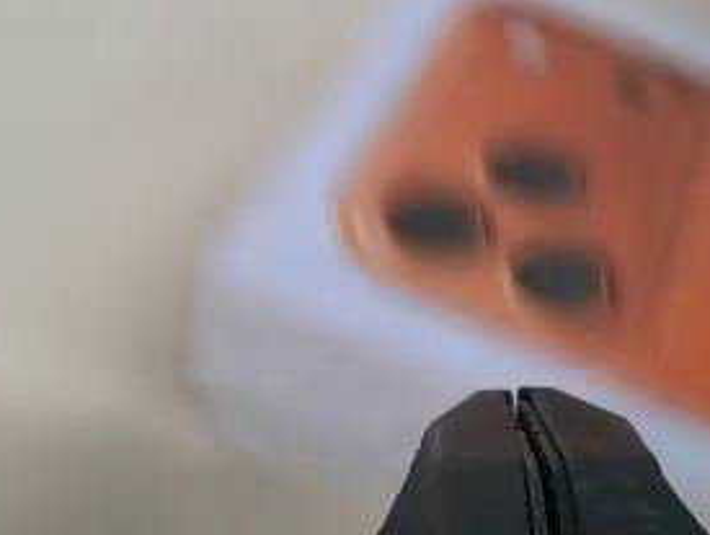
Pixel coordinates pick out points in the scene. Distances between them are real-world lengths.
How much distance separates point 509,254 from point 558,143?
2.5cm

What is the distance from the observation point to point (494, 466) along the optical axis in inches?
2.98

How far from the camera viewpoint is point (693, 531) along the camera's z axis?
0.069 metres

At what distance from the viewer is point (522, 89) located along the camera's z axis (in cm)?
15.7

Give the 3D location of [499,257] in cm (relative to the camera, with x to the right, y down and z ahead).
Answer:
(1.9, -0.1, 13.2)

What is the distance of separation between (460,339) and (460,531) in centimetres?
6.0

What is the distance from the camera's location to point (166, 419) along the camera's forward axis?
16.2cm

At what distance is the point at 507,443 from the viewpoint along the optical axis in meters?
0.079

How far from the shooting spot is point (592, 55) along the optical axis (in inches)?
6.58

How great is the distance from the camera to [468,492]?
72 millimetres

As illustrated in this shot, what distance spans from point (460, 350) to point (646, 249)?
3.3 centimetres

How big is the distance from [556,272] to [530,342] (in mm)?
11

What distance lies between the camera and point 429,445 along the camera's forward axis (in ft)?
0.266

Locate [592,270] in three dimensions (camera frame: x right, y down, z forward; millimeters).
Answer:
(31, 0, 134)

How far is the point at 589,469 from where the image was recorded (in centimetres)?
7.4

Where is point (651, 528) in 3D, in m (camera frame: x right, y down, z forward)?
(0.020, 0.018, 0.068)
